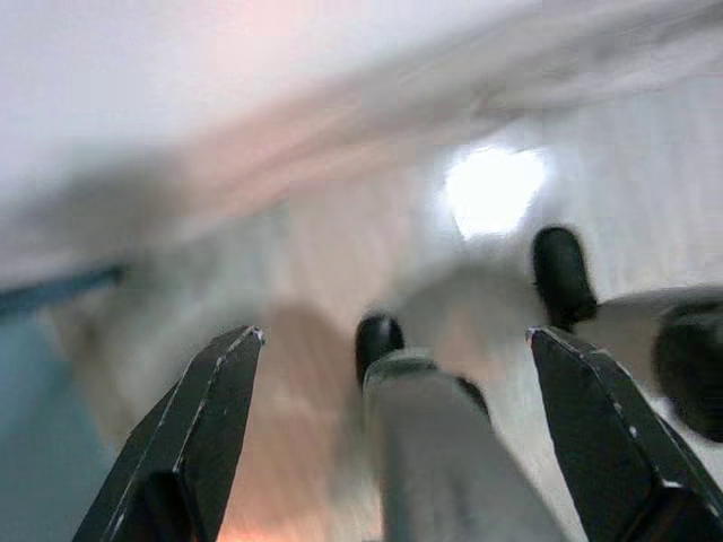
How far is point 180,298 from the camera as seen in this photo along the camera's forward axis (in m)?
0.655

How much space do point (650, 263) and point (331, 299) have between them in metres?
0.455

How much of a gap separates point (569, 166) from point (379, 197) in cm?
27.3

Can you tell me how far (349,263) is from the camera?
656 mm

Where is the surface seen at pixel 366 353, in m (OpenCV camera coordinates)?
(0.001, 0.112, 0.620)

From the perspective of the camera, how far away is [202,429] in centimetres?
7.5

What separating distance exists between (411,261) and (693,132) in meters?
0.436

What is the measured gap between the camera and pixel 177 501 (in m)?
0.070

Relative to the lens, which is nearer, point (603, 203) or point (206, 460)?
point (206, 460)

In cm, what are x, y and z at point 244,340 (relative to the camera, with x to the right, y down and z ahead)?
(-2.7, 1.5, 10.2)

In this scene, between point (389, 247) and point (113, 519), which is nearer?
point (113, 519)

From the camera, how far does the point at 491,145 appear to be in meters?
0.646

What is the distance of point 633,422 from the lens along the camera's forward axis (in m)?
0.075

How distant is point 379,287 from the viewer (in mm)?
659

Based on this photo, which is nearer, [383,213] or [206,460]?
[206,460]

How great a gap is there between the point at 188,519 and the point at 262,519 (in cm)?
71.6

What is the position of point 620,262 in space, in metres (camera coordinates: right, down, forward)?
(0.365, -0.011, 0.658)

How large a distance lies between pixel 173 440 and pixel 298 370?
0.613 meters

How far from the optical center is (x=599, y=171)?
2.135 feet

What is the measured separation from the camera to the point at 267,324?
2.167 feet

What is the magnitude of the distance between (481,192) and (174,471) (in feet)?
2.065
